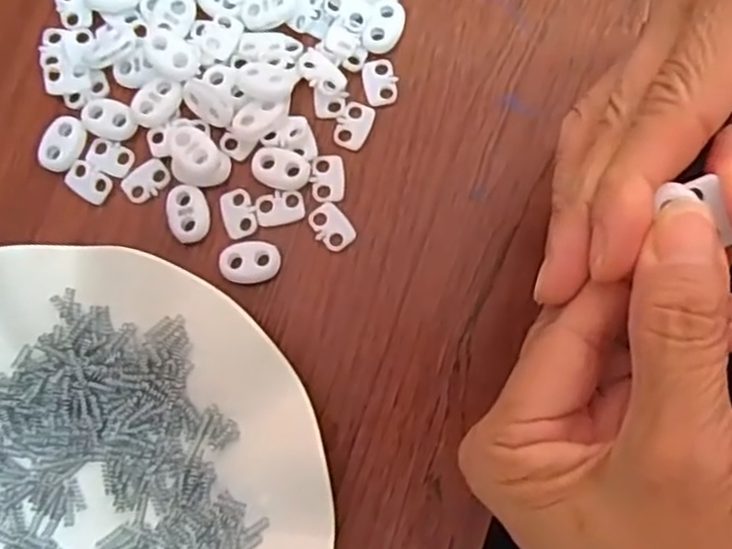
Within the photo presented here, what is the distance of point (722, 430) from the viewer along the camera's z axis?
0.486ft

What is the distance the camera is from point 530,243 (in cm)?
26.7

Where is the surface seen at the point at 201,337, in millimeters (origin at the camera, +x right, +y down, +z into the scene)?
(-58, 22, 247)

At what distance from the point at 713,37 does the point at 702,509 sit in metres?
0.108

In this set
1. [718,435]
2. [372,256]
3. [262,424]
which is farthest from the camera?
[372,256]

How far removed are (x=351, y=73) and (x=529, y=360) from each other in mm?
146

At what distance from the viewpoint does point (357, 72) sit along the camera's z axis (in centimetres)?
27.9

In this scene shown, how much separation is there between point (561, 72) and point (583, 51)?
0.013 meters

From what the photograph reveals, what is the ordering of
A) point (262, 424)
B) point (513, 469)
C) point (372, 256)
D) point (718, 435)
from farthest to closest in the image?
point (372, 256) > point (262, 424) > point (513, 469) > point (718, 435)

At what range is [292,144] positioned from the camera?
0.272 meters

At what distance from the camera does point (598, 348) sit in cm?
17.9

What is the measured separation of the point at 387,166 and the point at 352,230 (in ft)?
0.095

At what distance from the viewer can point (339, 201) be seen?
0.888 ft

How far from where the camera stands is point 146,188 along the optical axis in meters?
0.276

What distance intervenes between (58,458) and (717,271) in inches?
8.75

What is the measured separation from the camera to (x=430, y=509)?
0.822ft

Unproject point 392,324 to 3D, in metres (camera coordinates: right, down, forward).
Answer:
(0.010, 0.019, 0.262)

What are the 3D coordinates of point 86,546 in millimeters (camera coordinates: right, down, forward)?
(-99, 96, 249)

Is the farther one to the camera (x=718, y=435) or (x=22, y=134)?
(x=22, y=134)

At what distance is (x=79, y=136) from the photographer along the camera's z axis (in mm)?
278

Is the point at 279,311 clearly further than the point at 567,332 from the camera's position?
Yes

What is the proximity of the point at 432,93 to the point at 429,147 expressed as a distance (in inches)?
0.89

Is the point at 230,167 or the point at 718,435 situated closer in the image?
the point at 718,435
